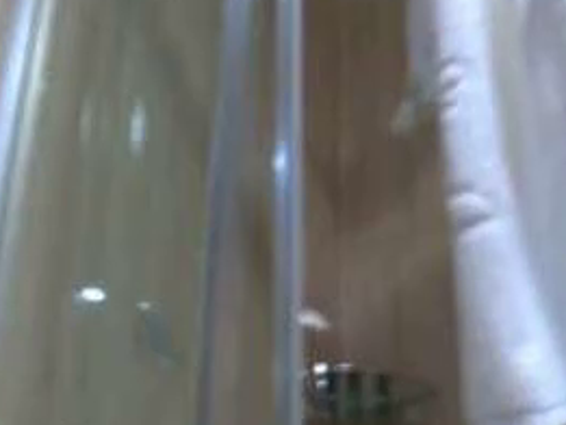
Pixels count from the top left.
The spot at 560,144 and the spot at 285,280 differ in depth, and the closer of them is the spot at 560,144.
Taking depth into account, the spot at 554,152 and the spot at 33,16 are 78.4 cm apart.
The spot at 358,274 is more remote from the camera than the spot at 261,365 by 97.1 cm.
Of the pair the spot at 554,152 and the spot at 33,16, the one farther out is the spot at 33,16.
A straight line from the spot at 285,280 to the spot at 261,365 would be 5.9 cm long.
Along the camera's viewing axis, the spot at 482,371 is 44.0 cm out.
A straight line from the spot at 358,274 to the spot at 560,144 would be 111.9 cm long.
